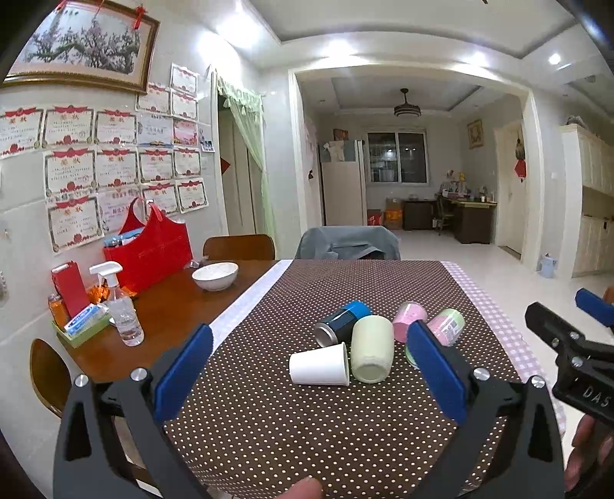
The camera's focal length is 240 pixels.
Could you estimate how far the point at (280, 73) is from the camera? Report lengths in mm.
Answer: Its depth is about 2123 mm.
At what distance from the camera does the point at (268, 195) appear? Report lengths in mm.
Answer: It's 2471 mm away.
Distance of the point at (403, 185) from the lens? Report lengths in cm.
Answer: Close to 471.7 cm.
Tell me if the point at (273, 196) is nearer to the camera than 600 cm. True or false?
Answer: True
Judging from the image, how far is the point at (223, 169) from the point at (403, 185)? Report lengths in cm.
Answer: Close to 386.5 cm.
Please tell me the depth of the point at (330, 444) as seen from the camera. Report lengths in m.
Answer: 0.234 m or so.
